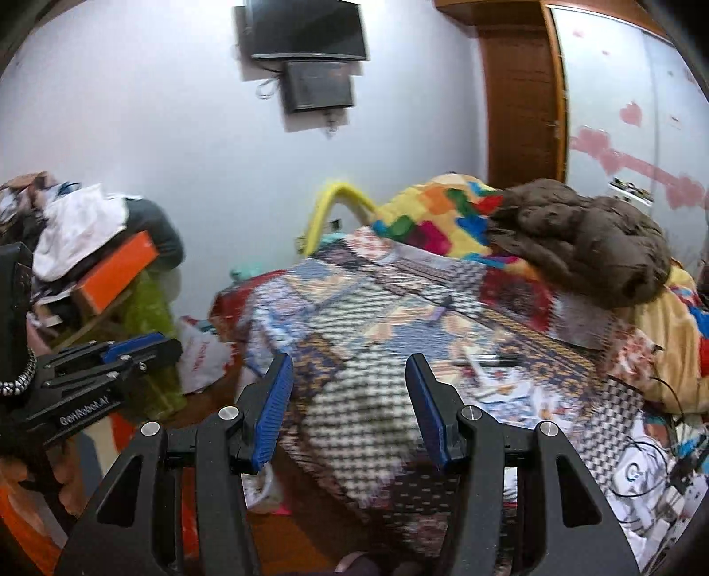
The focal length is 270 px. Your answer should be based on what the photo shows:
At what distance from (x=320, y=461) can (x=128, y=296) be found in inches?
27.07

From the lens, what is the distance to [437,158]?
79.82 inches

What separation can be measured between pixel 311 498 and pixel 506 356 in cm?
67.3

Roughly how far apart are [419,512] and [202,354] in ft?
3.294

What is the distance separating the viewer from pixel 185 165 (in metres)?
0.958

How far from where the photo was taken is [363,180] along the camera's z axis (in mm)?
1640

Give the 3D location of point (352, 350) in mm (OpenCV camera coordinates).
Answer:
(13, 110, 519)

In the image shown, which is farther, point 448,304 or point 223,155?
point 223,155

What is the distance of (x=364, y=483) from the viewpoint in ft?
1.232

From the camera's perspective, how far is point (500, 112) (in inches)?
79.49

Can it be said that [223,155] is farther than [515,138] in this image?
No

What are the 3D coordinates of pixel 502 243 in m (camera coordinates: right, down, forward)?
(0.436, -0.137, 0.666)

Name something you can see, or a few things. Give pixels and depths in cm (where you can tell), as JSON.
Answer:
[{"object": "patchwork quilt", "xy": [354, 319], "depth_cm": 59.6}, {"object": "TV", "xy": [306, 26]}]

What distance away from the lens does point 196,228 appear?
3.654ft

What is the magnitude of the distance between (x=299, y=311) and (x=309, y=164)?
3.493ft

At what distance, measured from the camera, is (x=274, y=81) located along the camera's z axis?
1.018m

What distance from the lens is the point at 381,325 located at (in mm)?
566

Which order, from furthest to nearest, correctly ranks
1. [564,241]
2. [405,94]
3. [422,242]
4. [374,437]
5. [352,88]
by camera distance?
[405,94] → [352,88] → [422,242] → [564,241] → [374,437]
